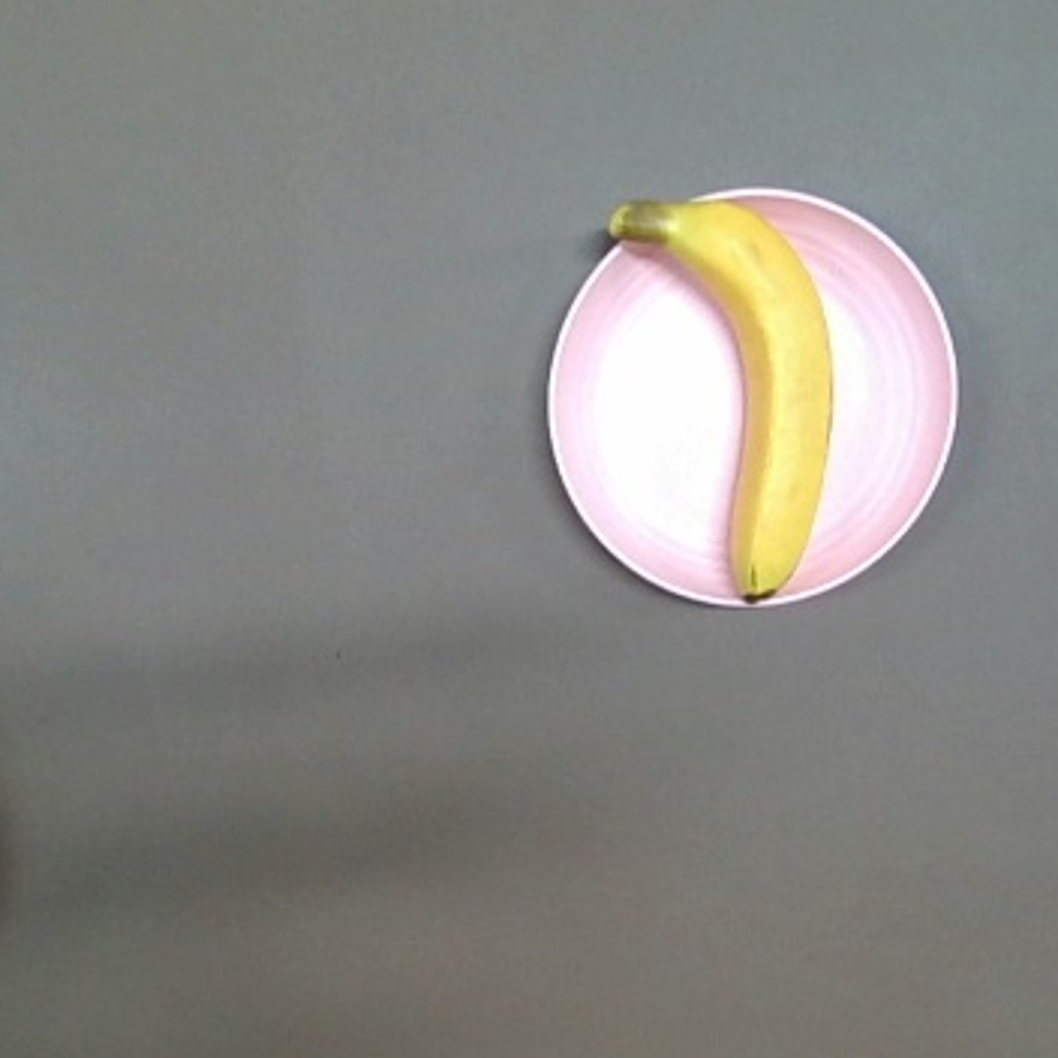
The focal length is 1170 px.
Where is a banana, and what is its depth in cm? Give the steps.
Pixel: (779, 383)
Opposite edges: (691, 202), (810, 533)
Span in the image = sqrt((810 - 691)^2 + (533 - 202)^2) = 352 px
Real span: about 16.1 cm
Distance = focal length * real span / span in the image = 1170 * 16.1 / 352 = 53.5 cm
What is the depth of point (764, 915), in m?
0.64
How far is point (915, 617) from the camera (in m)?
0.60
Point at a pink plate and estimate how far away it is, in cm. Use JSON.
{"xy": [650, 398], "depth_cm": 57.6}
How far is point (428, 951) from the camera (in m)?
0.65
